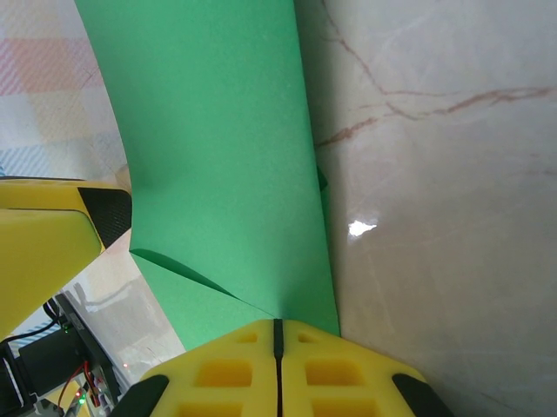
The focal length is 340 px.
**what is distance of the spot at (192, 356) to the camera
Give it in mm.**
69 mm

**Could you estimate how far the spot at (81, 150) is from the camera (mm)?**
186 mm

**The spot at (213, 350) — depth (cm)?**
7.2 cm

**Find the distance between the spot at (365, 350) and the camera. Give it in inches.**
2.8 in

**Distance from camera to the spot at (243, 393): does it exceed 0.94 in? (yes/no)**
yes

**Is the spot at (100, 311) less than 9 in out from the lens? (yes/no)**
no

